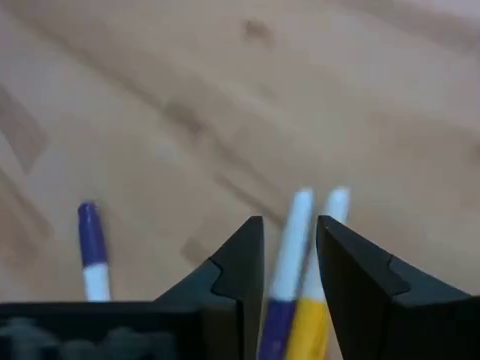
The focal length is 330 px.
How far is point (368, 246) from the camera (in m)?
0.082
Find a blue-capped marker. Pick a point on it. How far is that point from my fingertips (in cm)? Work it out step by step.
Where the fingertips would meet: pixel (296, 235), depth ≈ 10.9 cm
Blue-capped marker: pixel (90, 229), depth ≈ 18.8 cm
Ahead = object depth − fingertip depth = 18.8 − 10.9 = 7.9 cm
Right of the fingertips ≈ -11.1 cm
Down from the fingertips ≈ 1.0 cm
Total distance = √(ahead² + right² + down²) = √(7.9² + (-11.1)² + 1.0²) = 13.7 cm
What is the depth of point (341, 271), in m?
0.083
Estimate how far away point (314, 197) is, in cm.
16.3
